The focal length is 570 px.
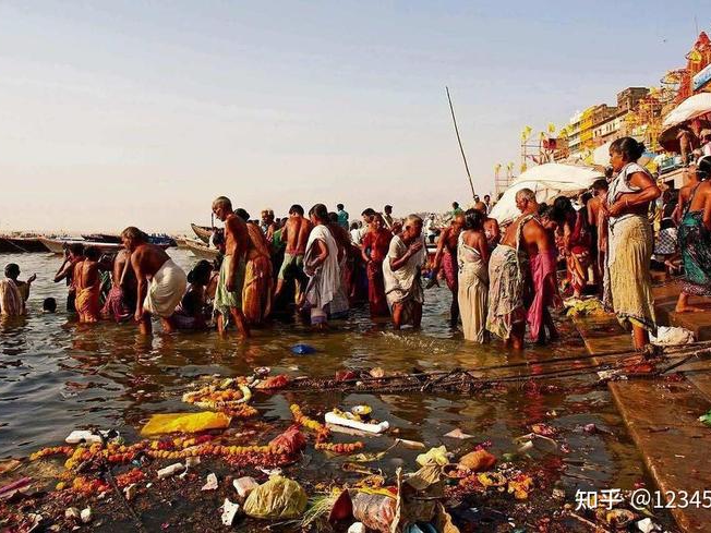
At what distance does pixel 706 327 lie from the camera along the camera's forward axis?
16.9 ft

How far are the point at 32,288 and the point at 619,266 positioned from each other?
52.7ft

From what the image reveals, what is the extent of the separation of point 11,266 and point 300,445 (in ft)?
28.3

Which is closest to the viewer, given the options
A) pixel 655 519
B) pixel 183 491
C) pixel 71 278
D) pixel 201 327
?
pixel 655 519

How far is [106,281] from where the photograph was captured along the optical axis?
9902 millimetres

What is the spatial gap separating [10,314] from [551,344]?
9.14m

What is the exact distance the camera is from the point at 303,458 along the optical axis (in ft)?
11.5

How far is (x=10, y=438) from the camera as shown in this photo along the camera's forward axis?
4057 mm

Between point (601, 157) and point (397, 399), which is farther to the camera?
point (601, 157)

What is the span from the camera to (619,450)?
3.47m

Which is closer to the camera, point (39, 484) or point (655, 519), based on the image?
point (655, 519)

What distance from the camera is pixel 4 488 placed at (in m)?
3.18

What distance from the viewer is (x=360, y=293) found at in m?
11.3

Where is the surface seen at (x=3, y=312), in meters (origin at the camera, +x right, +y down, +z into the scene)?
(-6.29, 0.82, 10.12)

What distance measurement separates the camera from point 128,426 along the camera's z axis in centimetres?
418

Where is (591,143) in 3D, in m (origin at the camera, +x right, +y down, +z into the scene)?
(23.59, -12.32, 57.97)

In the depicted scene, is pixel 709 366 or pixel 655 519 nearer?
pixel 655 519

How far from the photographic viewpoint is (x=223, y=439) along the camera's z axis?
152 inches

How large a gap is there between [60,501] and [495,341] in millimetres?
5041

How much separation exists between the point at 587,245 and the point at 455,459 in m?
7.09

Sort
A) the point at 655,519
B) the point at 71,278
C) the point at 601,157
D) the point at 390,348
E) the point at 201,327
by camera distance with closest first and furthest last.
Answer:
the point at 655,519 → the point at 390,348 → the point at 201,327 → the point at 71,278 → the point at 601,157

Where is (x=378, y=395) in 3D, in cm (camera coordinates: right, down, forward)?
(19, 107, 479)

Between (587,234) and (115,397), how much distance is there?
25.0ft
